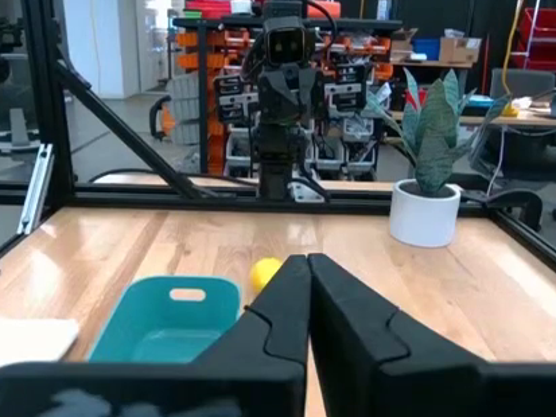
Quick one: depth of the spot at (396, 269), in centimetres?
56.5 cm

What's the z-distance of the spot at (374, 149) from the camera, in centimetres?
233.5 cm

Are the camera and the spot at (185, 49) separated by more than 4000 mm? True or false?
False

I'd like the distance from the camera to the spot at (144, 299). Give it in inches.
15.8 in

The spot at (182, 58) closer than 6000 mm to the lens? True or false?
True

